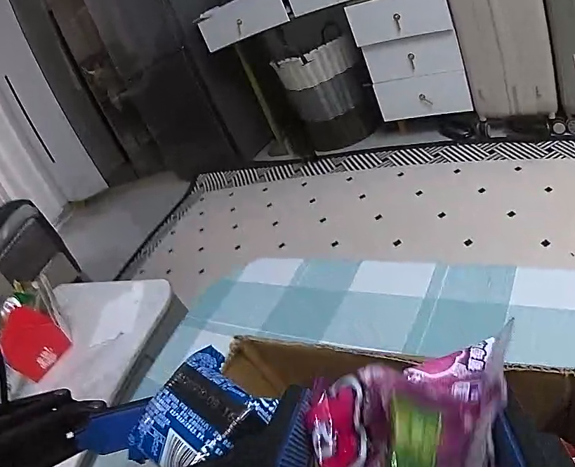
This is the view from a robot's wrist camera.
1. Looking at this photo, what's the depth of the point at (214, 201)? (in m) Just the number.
2.06
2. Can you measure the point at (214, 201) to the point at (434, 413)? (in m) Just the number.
2.02
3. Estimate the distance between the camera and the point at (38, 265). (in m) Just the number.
1.76
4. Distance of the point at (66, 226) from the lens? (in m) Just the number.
3.25
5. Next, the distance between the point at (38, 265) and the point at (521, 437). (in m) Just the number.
2.08
